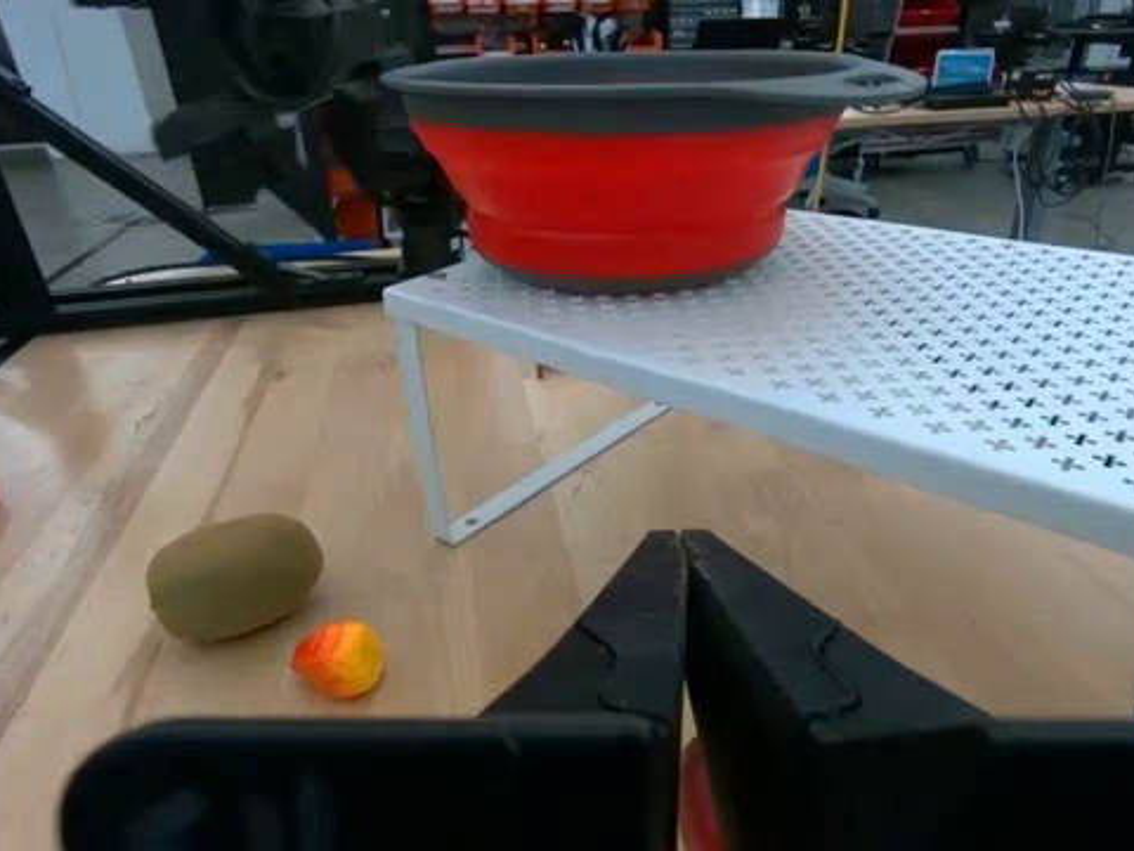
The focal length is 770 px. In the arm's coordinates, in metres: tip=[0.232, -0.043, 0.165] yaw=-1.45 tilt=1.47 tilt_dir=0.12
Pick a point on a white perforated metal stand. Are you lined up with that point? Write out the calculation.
White perforated metal stand: at (1099, 391)
Spot straight below the gripper: below the image
Error right in the image ≈ 0.132 m
Error up in the image ≈ 0.112 m
Image right, in the arm's axes = (cos(yaw), sin(yaw)) = (cos(-1.45), sin(-1.45)) = (0.121, -0.993)
Image up, in the arm's axes = (-sin(yaw), cos(yaw)) = (0.993, 0.121)
Move = error right * image right + error up * image up = 0.132 * (0.121, -0.993) + 0.112 * (0.993, 0.121) = (0.127, -0.118) m
Goal = tip + move = (0.232, -0.043) + (0.127, -0.118) = (0.359, -0.161) m
Distance to move = sqrt(0.127^2 + (-0.118)^2) = 0.173 m
Lined up (within 0.02 m)? 0.173 >= 0.02, so no
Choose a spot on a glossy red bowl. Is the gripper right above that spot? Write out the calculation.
Glossy red bowl: at (622, 157)
Spot straight below the gripper: below the image
Error right in the image ≈ -0.002 m
Error up in the image ≈ 0.169 m
Image right, in the arm's axes = (cos(yaw), sin(yaw)) = (cos(-1.45), sin(-1.45)) = (0.121, -0.993)
Image up, in the arm's axes = (-sin(yaw), cos(yaw)) = (0.993, 0.121)
Move = error right * image right + error up * image up = -0.002 * (0.121, -0.993) + 0.169 * (0.993, 0.121) = (0.168, 0.022) m
Goal = tip + move = (0.232, -0.043) + (0.168, 0.022) = (0.400, -0.021) m
Distance to move = sqrt(0.168^2 + 0.022^2) = 0.169 m
Lined up (within 0.02 m)? 0.169 >= 0.02, so no
